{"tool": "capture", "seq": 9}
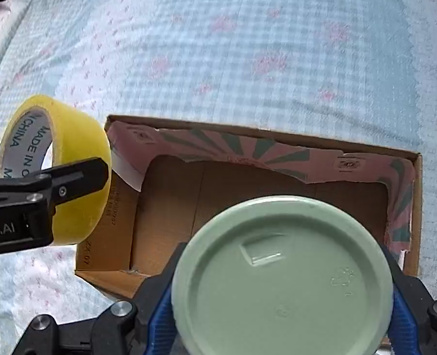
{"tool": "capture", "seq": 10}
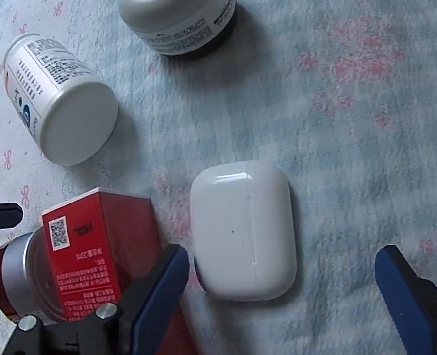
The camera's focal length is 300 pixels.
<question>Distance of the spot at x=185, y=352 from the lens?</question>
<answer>Around 4.7 inches.</answer>
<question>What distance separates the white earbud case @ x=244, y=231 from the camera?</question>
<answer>Around 4.7 inches.</answer>
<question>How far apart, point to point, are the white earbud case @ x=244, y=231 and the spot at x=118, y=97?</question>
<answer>Around 4.1 inches.</answer>
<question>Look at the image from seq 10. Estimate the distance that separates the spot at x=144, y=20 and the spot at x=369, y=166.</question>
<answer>Around 4.7 inches.</answer>
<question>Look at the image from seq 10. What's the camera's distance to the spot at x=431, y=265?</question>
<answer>Around 3.9 inches.</answer>
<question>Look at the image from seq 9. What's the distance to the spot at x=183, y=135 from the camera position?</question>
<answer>Around 11.6 inches.</answer>
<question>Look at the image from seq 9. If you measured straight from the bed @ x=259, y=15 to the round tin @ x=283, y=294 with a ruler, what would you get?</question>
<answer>Around 16.7 inches.</answer>
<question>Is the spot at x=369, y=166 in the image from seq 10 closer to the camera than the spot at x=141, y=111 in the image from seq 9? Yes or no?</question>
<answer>Yes.</answer>
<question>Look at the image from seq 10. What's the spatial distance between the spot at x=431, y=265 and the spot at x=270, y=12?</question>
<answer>Around 5.8 inches.</answer>
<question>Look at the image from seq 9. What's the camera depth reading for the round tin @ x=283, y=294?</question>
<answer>Around 3.2 inches.</answer>
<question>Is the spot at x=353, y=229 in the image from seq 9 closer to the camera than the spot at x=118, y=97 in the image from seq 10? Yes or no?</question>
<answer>Yes.</answer>
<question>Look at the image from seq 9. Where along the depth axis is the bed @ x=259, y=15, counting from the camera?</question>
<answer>Around 15.8 inches.</answer>
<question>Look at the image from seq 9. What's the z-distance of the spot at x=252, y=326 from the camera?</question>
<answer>Around 3.2 inches.</answer>
